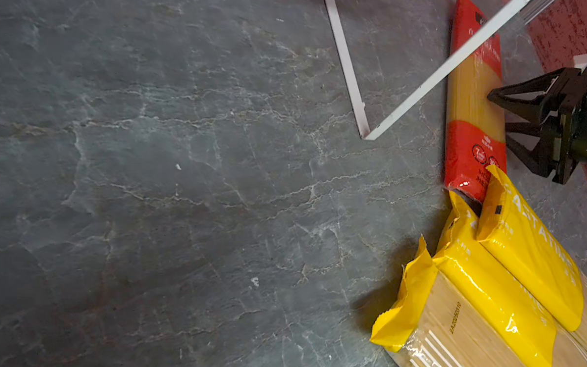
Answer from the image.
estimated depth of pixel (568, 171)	309 mm.
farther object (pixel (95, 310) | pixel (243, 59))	Pixel (243, 59).
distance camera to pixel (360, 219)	257 mm.
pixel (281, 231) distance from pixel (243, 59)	129 mm.
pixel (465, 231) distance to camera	263 mm.
